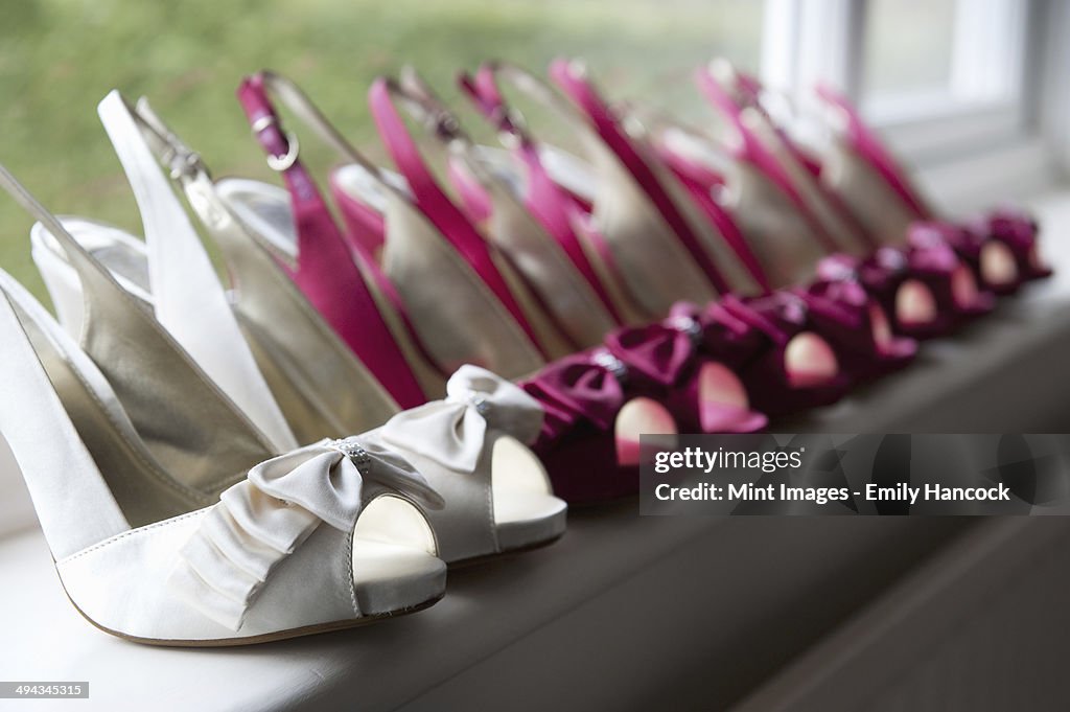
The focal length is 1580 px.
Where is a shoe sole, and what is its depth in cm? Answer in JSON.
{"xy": [265, 636], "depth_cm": 44.4}
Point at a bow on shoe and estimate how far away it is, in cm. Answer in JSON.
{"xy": [284, 519], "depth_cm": 43.2}
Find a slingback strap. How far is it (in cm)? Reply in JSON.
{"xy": [190, 280], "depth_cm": 51.3}
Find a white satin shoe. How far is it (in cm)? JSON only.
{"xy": [208, 331], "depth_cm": 51.6}
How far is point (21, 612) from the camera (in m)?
0.487
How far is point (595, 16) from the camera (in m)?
0.866
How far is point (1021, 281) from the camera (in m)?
0.811
